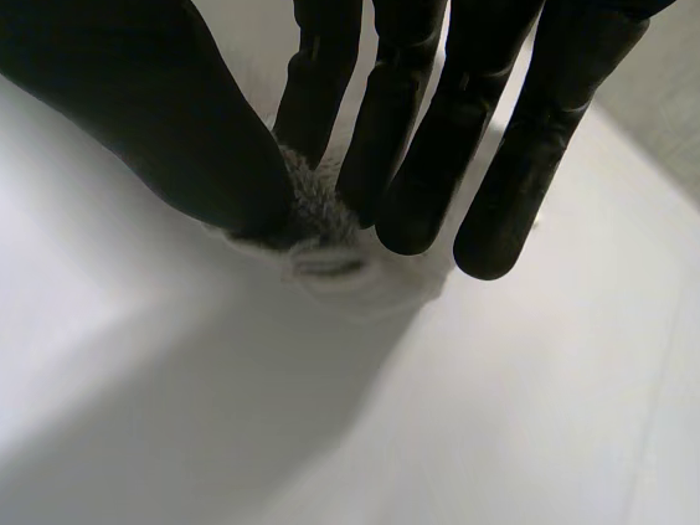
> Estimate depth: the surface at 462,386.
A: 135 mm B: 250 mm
B: 250 mm
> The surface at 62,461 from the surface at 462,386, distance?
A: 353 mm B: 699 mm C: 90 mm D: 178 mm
D: 178 mm
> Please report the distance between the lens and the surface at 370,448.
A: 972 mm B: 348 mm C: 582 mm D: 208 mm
D: 208 mm
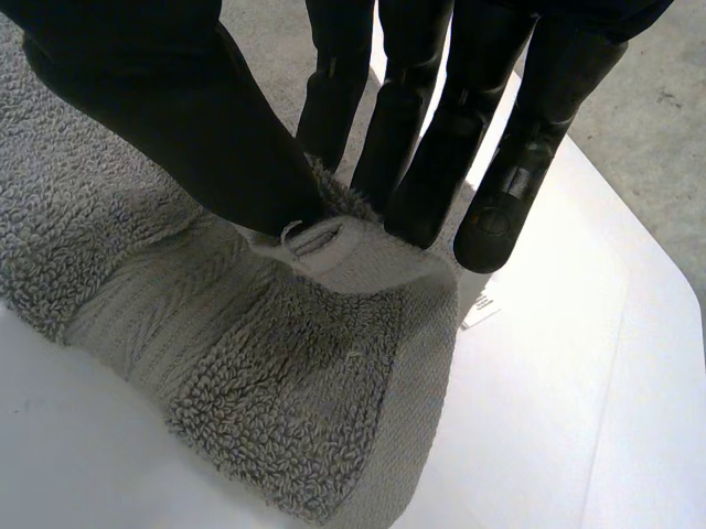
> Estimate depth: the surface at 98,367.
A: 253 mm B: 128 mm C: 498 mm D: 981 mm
B: 128 mm
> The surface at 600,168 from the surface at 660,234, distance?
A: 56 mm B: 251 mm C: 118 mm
C: 118 mm
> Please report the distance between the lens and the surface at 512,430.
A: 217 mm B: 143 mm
A: 217 mm
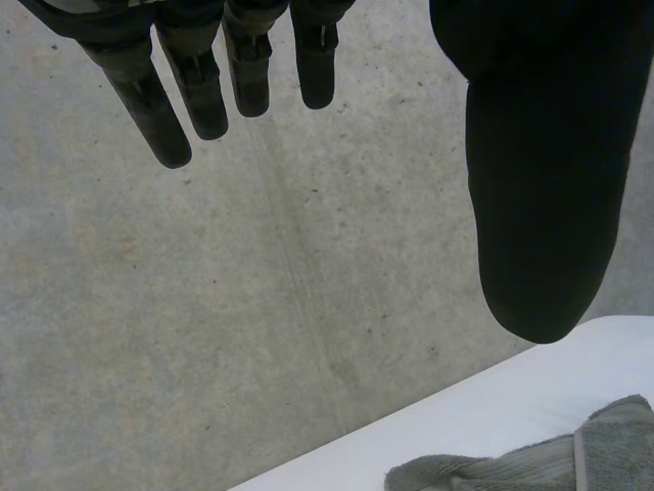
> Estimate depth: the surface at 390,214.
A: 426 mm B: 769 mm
B: 769 mm
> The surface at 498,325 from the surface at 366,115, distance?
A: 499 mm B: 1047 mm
A: 499 mm
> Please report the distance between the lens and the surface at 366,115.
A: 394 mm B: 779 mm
B: 779 mm
